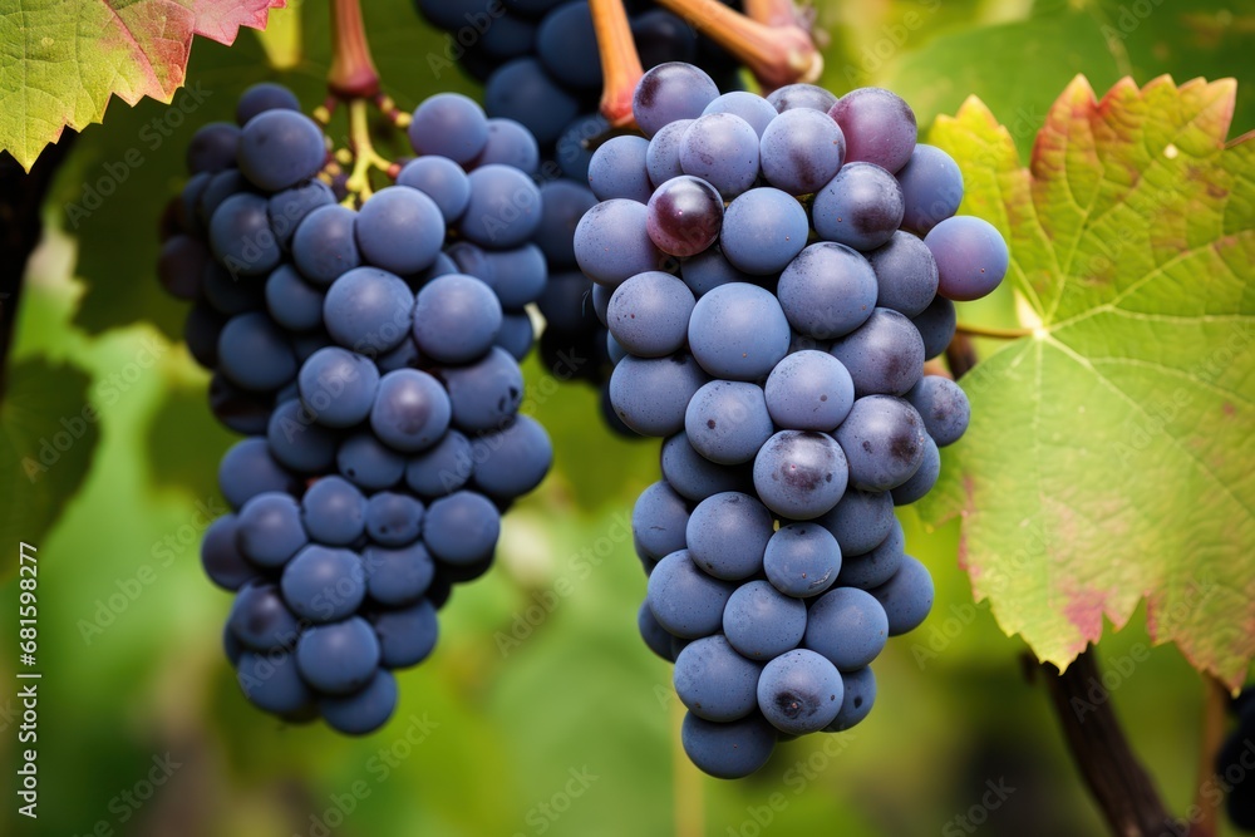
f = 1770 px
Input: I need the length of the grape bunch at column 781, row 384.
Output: 12.8 cm
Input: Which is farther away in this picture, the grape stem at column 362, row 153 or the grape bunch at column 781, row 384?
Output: the grape stem
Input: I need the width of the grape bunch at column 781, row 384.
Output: 6.6 cm
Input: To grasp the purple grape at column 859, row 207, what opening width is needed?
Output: 1.7 cm
